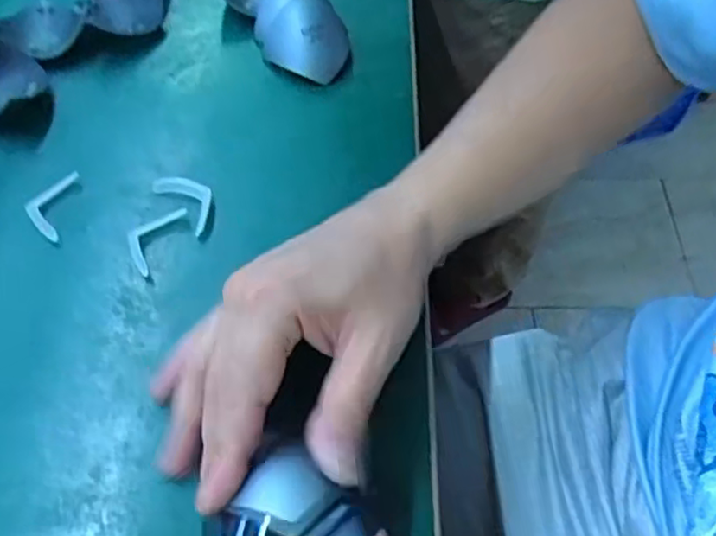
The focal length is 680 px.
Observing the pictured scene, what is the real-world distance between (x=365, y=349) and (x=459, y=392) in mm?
224

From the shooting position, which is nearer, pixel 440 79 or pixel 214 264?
pixel 214 264

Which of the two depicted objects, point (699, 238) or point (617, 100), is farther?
point (699, 238)

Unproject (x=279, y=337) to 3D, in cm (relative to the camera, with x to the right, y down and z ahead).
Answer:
(-3.2, 2.9, 27.9)

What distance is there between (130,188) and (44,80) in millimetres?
117

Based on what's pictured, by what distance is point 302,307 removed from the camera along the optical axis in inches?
10.96

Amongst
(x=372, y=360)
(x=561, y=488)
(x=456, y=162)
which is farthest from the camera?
(x=561, y=488)

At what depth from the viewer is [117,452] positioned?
326 mm

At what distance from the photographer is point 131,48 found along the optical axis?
0.472 meters

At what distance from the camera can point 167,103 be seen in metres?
0.454

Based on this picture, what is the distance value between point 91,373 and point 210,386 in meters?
0.086

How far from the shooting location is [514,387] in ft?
1.626

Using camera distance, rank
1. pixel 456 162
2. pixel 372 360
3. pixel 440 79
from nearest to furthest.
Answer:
1. pixel 372 360
2. pixel 456 162
3. pixel 440 79

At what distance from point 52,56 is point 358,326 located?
0.316 meters

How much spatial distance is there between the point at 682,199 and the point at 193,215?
1.080 m

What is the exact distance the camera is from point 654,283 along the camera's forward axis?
121.5cm

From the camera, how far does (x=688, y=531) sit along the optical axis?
33.5cm

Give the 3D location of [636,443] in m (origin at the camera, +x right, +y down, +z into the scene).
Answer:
(0.173, 0.109, 0.421)

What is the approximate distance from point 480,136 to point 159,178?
19.3 centimetres

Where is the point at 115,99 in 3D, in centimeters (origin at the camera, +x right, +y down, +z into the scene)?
(-16.2, -11.3, 45.3)

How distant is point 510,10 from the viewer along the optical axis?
1.810 ft

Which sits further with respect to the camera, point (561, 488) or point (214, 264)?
point (561, 488)

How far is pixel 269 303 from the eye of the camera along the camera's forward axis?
10.88 inches
